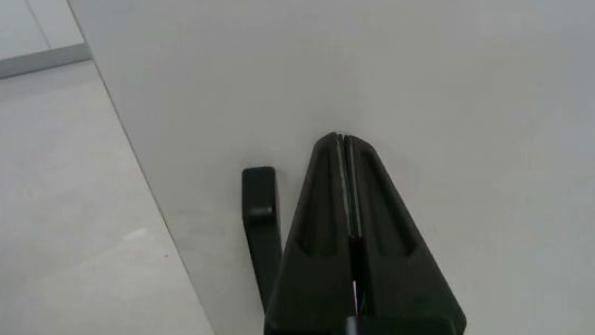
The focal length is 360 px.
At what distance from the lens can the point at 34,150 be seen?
1.41 meters

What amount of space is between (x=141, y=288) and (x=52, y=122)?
41.27 inches

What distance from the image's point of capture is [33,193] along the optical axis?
121.2 centimetres

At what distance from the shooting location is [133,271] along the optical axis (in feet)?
3.05

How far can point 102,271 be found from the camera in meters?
0.94

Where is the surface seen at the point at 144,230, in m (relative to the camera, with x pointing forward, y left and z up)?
(1.036, 0.437, -0.181)

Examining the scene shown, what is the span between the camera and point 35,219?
3.647 ft

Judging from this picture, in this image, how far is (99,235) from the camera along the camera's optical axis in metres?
1.04

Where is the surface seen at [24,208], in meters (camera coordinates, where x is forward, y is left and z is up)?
(1.157, 0.865, -0.131)

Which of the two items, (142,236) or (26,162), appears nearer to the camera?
(142,236)

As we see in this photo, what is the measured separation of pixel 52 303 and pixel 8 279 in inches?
6.93

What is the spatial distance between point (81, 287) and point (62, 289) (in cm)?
4.5

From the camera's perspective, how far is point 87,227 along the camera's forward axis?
1.07 metres

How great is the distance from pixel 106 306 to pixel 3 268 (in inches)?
13.79

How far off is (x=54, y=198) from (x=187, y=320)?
27.89 inches

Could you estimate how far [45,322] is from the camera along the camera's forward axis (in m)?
0.83

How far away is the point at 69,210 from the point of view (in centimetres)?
113.2

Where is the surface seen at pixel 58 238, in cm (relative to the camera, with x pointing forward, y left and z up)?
(104.2, 68.3, -20.3)

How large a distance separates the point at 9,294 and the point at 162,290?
0.38m

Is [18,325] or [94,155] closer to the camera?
[18,325]
